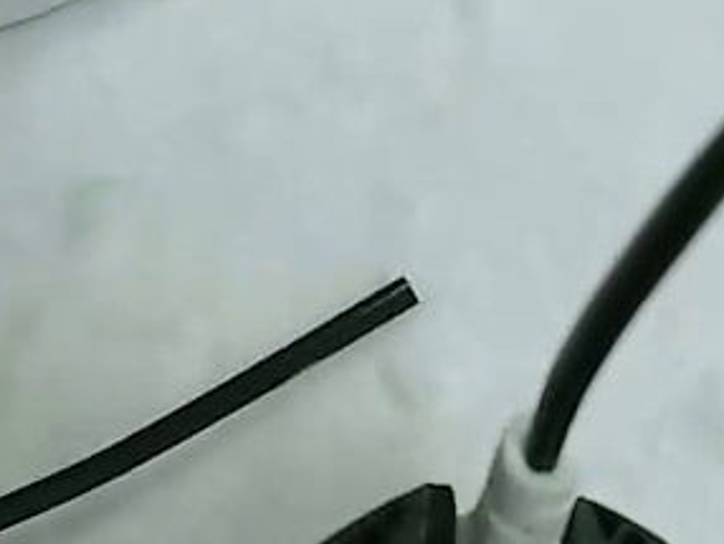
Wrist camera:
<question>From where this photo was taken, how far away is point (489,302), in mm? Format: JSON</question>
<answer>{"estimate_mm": 177}</answer>
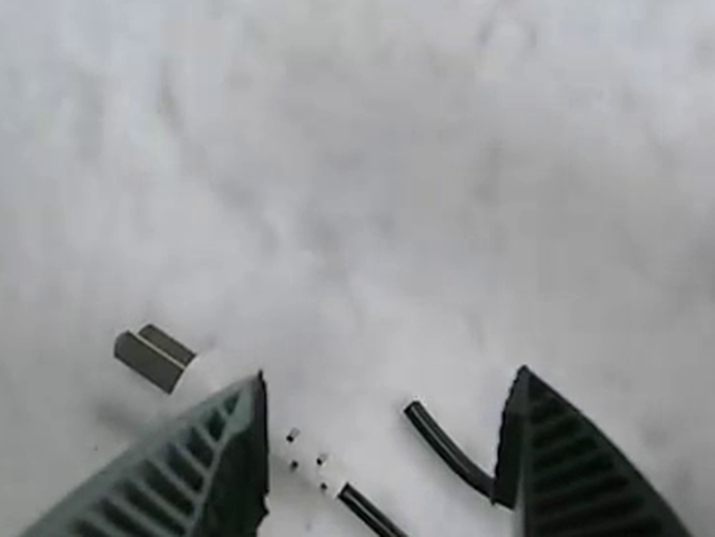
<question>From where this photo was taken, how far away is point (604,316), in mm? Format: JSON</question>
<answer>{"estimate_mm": 182}</answer>
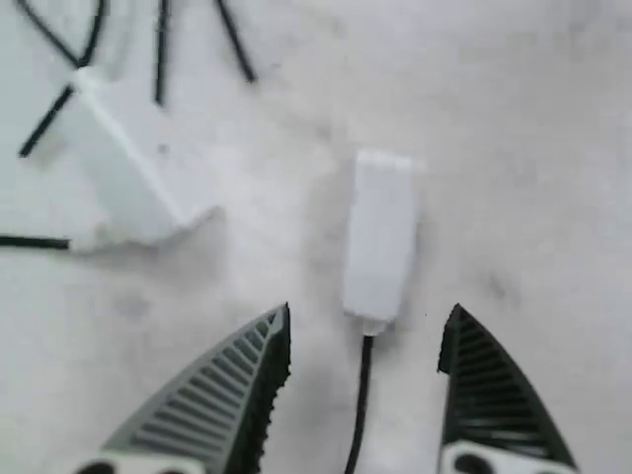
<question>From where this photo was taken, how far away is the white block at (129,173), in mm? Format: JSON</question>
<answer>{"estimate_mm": 144}</answer>
